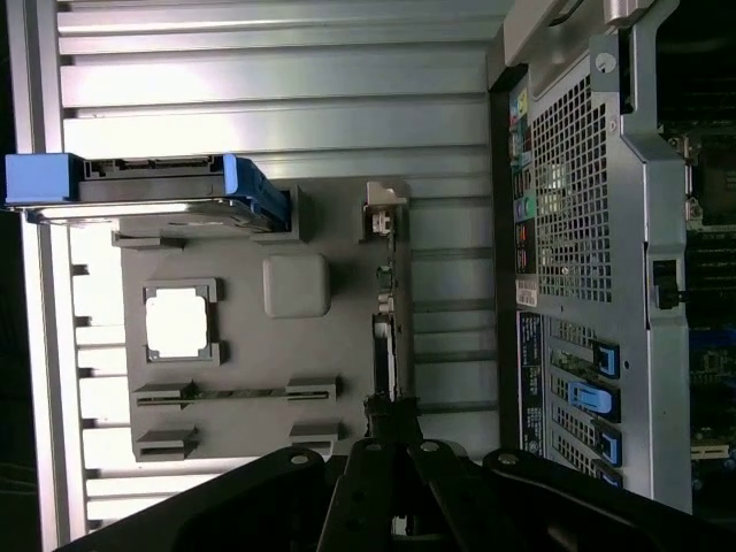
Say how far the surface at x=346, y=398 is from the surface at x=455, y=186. About 7.1 in apart.
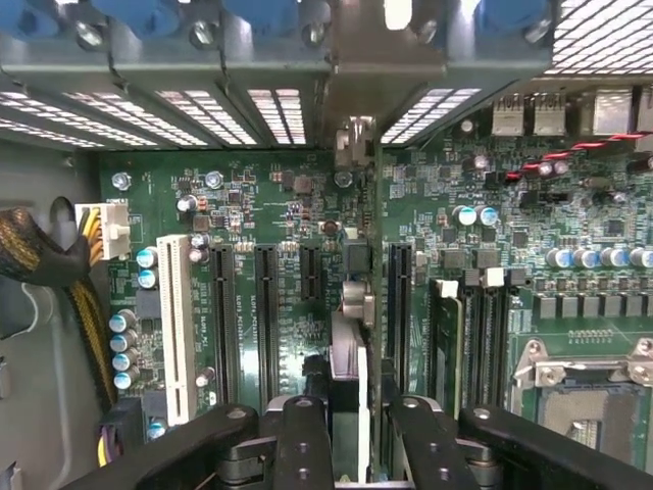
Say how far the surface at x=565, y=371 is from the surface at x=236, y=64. About 8.0 in apart.
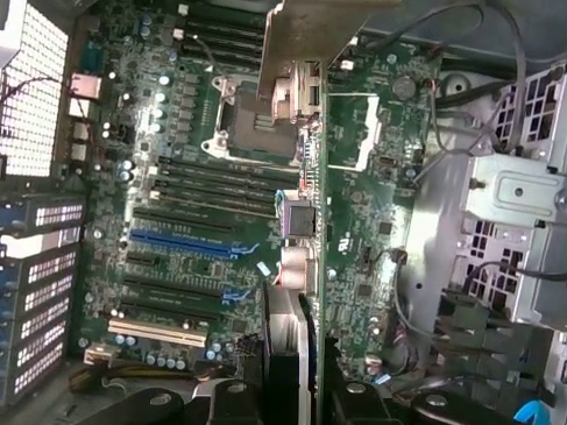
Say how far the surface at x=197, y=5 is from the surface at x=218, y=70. About 2.2 in apart.
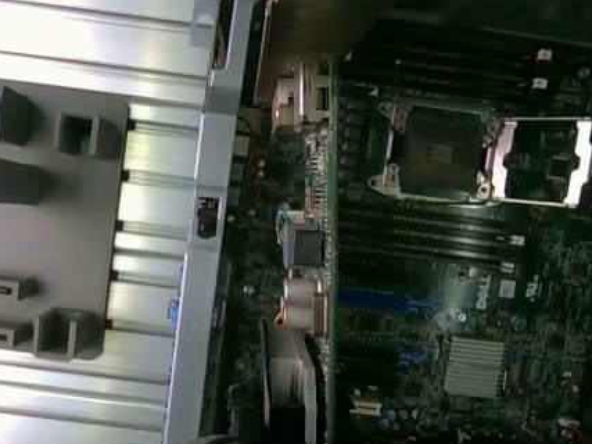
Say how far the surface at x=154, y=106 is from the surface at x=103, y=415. About 9.9 in apart.
